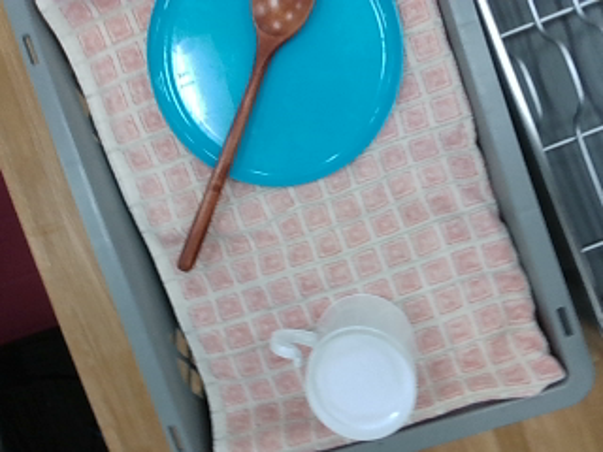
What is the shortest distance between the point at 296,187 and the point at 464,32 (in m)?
0.15

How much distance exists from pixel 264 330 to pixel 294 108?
0.17m

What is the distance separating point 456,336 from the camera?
414mm

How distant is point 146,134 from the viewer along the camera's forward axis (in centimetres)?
42.4

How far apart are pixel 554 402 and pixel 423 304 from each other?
107 millimetres

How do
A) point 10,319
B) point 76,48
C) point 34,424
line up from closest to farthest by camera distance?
point 76,48, point 10,319, point 34,424

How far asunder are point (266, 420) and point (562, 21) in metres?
0.38

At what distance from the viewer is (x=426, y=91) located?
39.6cm

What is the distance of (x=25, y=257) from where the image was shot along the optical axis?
0.97 m

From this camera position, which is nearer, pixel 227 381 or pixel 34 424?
pixel 227 381

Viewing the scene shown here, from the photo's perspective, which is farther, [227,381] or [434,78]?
[227,381]

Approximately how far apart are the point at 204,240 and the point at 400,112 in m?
0.17

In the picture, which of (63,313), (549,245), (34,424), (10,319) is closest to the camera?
(549,245)

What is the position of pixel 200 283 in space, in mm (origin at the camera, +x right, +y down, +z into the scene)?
(-84, 45, 438)

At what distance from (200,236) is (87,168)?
9.2cm

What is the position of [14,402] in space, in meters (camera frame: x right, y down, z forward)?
(-0.683, 0.408, 1.333)

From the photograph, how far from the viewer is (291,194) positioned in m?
0.42

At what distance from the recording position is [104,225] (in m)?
0.41

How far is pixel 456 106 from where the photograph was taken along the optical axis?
391 millimetres

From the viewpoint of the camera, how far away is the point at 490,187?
1.331 feet

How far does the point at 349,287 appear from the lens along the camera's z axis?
41.5cm

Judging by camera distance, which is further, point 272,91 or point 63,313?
point 63,313

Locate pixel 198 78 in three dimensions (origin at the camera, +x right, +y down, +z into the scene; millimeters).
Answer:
(-79, -104, 409)
